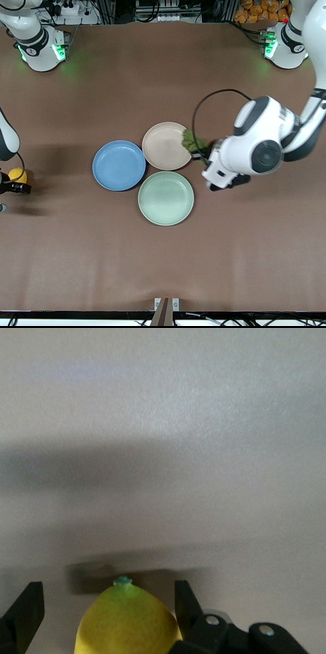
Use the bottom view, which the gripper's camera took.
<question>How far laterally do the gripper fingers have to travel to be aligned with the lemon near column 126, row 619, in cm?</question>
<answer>Right by 1.0 cm</answer>
